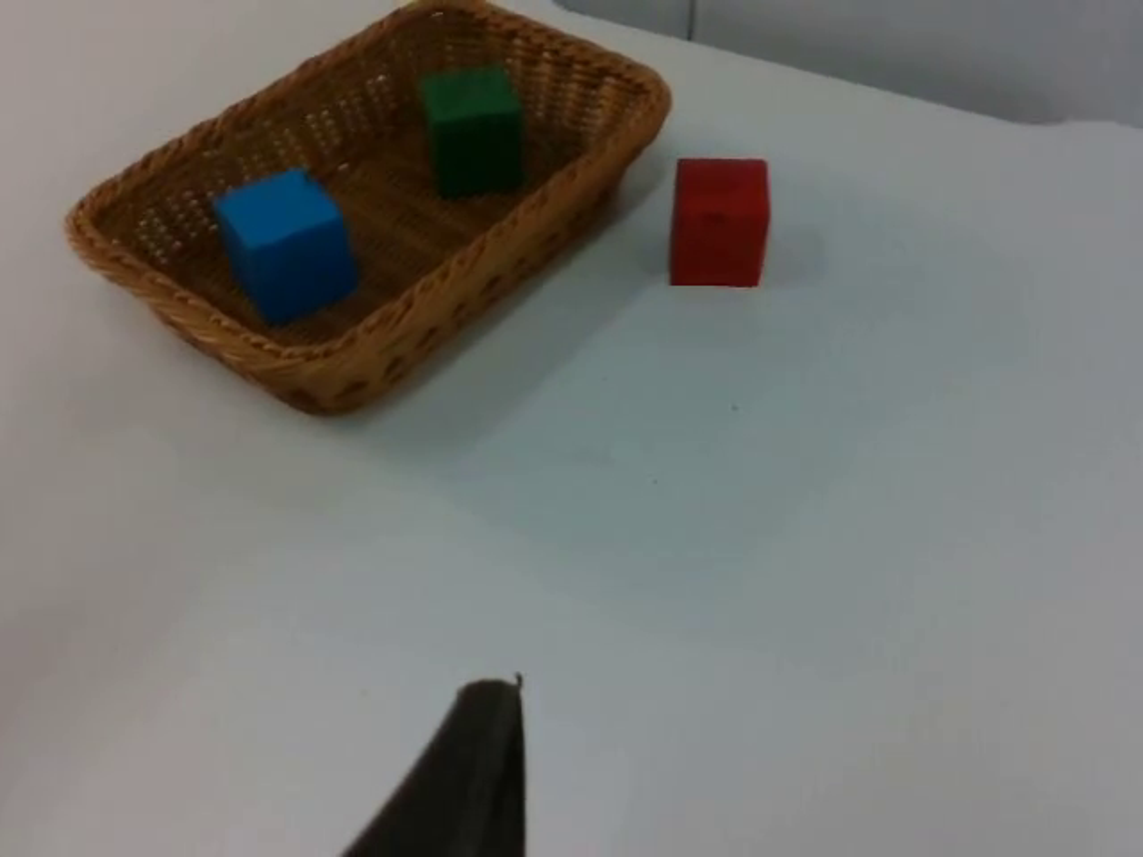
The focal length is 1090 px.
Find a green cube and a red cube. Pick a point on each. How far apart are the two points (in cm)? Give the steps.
Green cube: pixel (474, 111), depth ≈ 59.7 cm
Red cube: pixel (720, 224), depth ≈ 56.2 cm
Gap in the image plane ≈ 14.7 cm
Depth gap = 59.7 - 56.2 = 3.5 cm
Total distance = √(gap in the image plane² + depth gap²) = √(14.7² + 3.5²) = 15.1 cm
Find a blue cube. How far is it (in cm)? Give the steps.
Pixel: (283, 227)
Opposite edges: (263, 181), (313, 311)
Span in the image = √((313 - 263)² + (311 - 181)²) = 139 px
Actual span ≈ 6.9 cm
Depth = focal length × actual span / span in the image = 1090 × 6.9 / 139 = 54.1 cm
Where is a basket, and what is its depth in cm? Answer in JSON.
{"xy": [367, 152], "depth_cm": 66.1}
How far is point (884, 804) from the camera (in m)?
0.405
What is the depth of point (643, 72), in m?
0.614
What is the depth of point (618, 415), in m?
0.535
